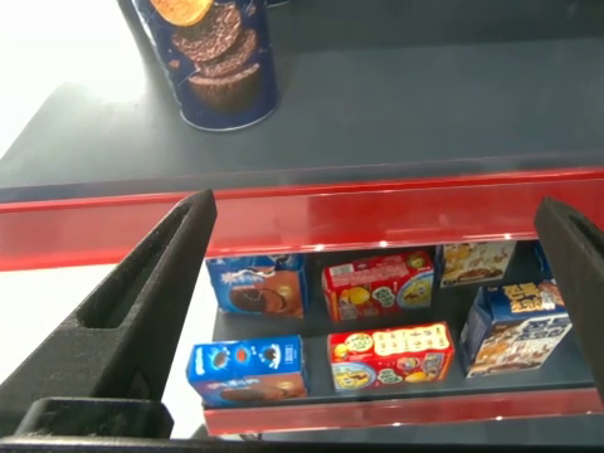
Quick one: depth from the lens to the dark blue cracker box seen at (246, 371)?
0.469 m

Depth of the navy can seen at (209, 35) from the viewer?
0.212 m

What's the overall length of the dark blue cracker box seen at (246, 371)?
0.133 m

